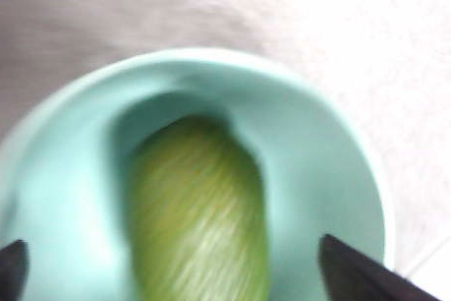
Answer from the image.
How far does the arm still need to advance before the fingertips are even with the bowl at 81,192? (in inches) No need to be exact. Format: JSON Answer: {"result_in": 2}
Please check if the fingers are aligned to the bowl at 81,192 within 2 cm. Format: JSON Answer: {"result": false}
